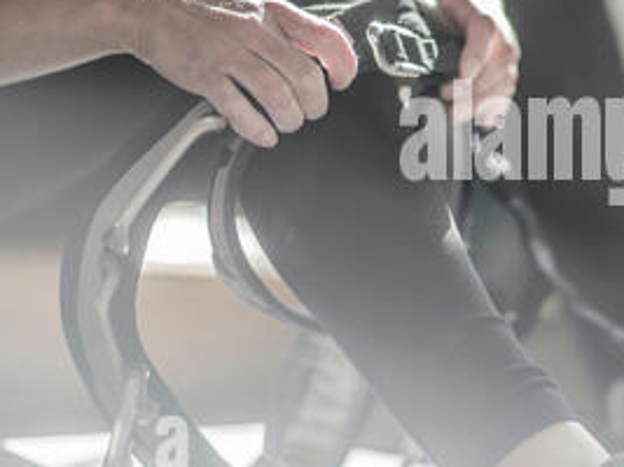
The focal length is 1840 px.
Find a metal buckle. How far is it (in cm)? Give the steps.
Pixel: (400, 50)
Edge pixels: (365, 31), (433, 68)
Apparent size = sqrt((433 - 365)^2 + (68 - 31)^2) = 77 px
Real size ≈ 4.6 cm
Distance from the camera = focal length * real size / apparent size = 1840 * 4.6 / 77 = 109.9 cm
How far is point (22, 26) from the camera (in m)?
1.082
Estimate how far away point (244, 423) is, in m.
1.256
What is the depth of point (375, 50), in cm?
107.7
